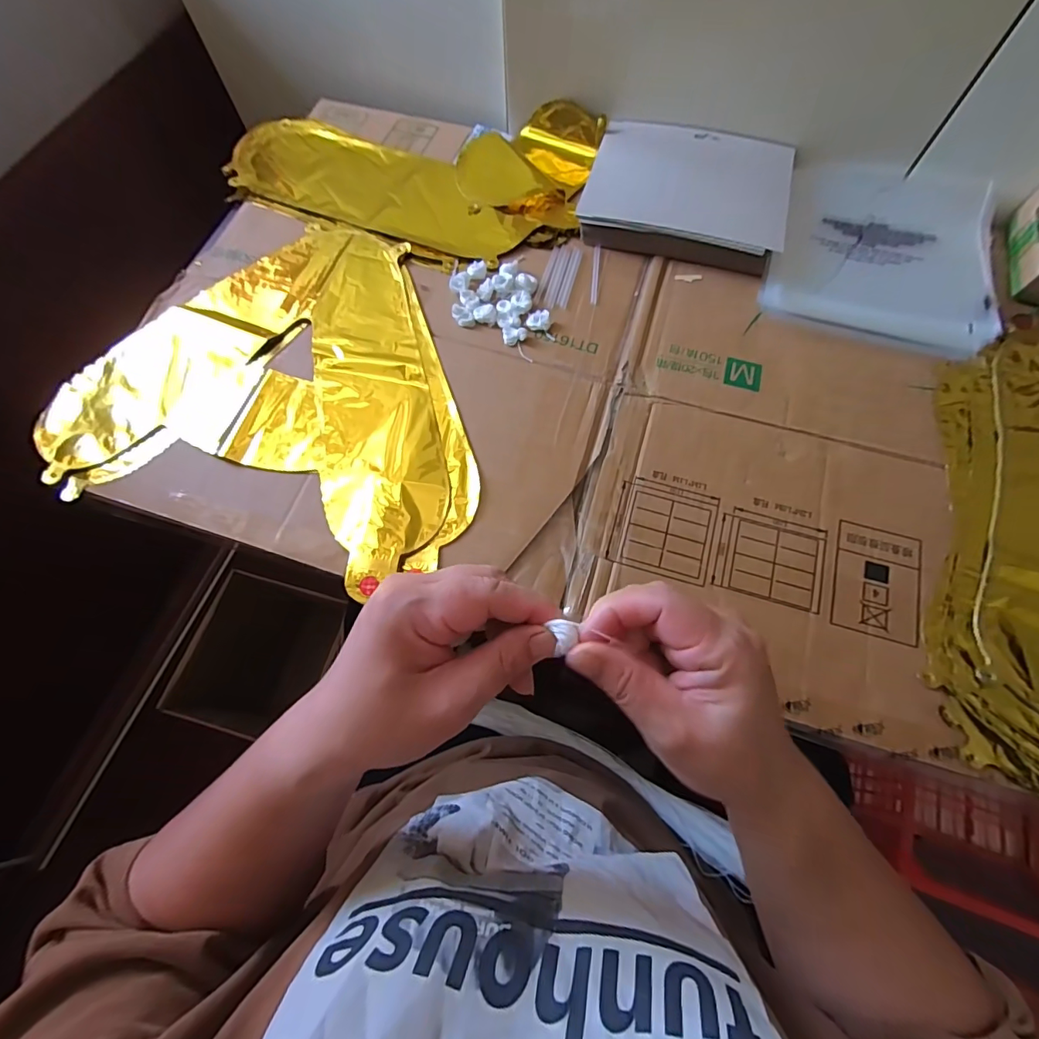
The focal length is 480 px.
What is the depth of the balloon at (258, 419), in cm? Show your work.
Edge pixels: (33, 442), (469, 442)
True size: about 41.5 cm
Apparent size = 469 - 33 = 436 px
Distance from the camera = focal length * true size / apparent size = 480 * 41.5 / 436 = 45.7 cm
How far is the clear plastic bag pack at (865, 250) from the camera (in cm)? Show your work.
Edge pixels: (758, 300), (997, 300)
True size: about 24.7 cm
Apparent size = 997 - 758 = 239 px
Distance from the camera = focal length * true size / apparent size = 480 * 24.7 / 239 = 49.6 cm
